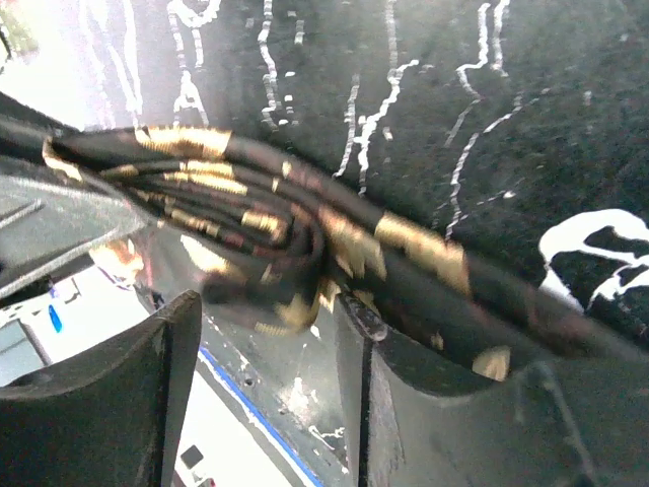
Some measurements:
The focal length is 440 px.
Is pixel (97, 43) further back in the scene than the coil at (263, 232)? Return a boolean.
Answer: true
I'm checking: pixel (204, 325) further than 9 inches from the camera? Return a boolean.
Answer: true
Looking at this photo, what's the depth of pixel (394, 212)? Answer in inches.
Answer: 5 inches
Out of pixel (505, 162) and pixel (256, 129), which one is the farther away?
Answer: pixel (256, 129)
